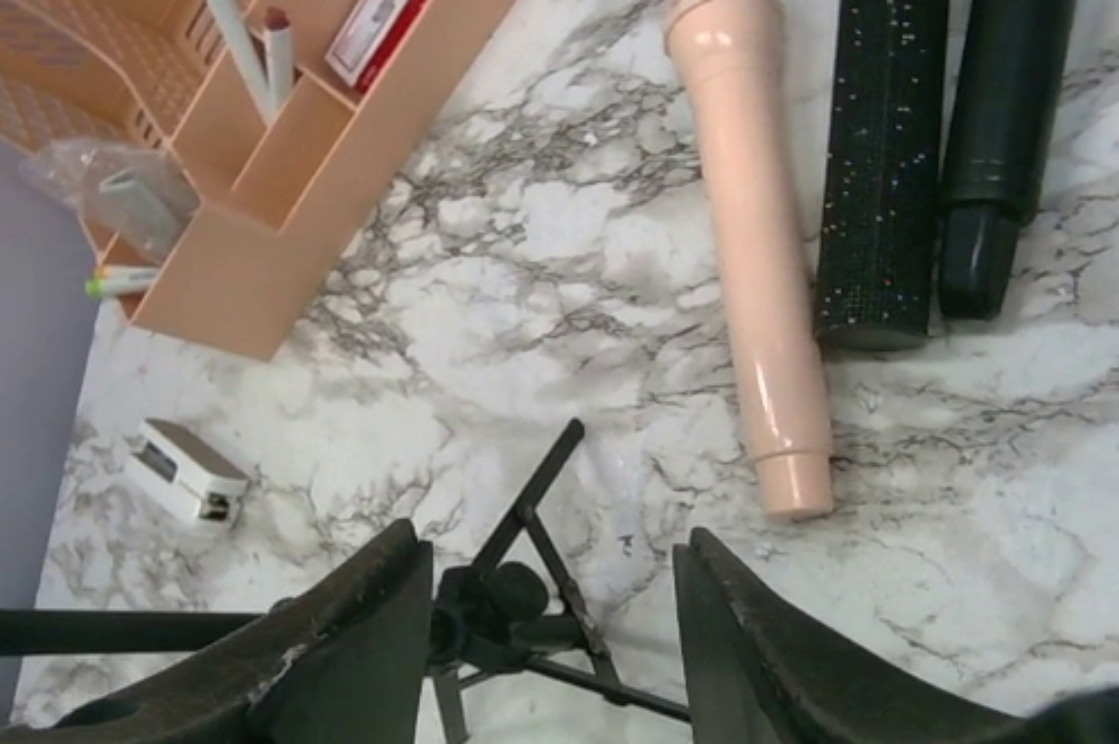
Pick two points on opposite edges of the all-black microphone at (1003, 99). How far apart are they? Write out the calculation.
Actual size ≈ 3.1 cm
Opposite edges: (958, 91), (1053, 108)
Size in the image = √((1053 - 958)² + (108 - 91)²) = 97 px
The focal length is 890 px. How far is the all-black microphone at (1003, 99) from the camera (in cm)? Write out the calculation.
Distance = focal length · actual size / size in the image = 890 · 3.1 / 97 = 28.4 cm
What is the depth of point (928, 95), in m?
0.301
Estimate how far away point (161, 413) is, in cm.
60.6
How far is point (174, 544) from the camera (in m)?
0.569
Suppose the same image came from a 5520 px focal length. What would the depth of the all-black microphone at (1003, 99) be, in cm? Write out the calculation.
Distance = focal length · actual size / size in the image = 5520 · 3.1 / 97 = 176.4 cm
